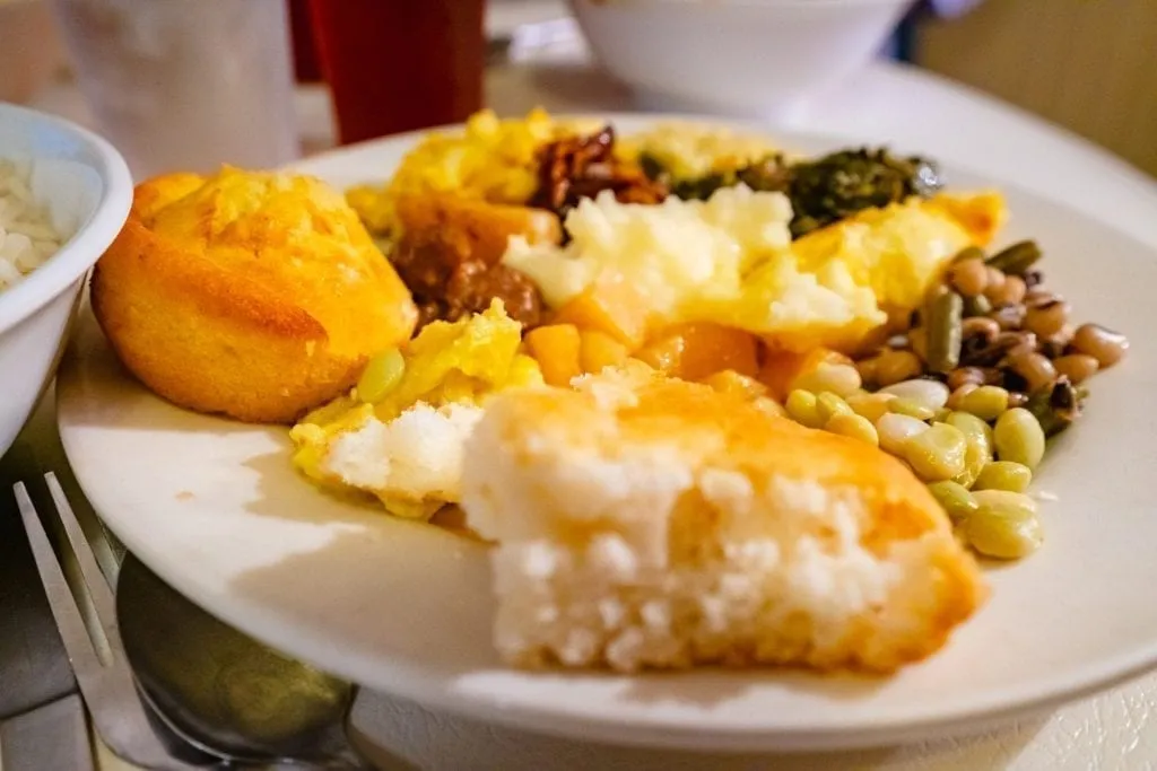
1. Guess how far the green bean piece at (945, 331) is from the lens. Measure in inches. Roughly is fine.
13 inches
